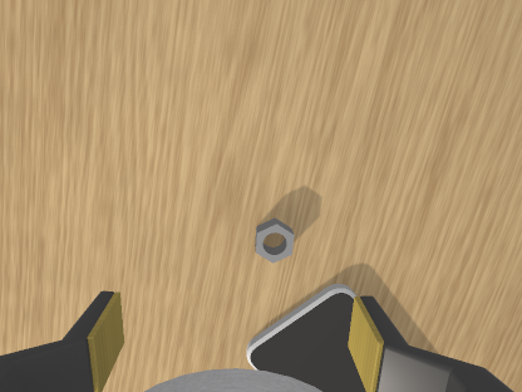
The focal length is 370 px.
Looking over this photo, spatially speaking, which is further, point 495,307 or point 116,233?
point 495,307

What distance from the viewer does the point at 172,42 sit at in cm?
17.2

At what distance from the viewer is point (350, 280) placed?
21.2 centimetres

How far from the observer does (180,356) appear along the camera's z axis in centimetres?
21.9

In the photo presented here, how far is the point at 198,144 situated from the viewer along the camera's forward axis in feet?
0.609

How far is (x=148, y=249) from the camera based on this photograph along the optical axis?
0.655 ft

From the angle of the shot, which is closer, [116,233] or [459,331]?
[116,233]

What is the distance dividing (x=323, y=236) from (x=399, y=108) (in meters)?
0.077

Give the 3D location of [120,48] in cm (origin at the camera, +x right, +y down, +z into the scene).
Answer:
(-6.7, -7.0, 17.2)

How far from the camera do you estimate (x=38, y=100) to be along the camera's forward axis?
175mm

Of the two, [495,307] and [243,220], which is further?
[495,307]

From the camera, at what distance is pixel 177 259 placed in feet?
0.663

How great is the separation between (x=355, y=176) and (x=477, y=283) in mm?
99

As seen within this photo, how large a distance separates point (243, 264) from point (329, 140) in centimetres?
8.2

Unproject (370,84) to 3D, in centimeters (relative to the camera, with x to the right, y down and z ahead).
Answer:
(5.4, -5.5, 18.3)

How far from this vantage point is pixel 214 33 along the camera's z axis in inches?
6.79

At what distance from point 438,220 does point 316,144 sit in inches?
3.18
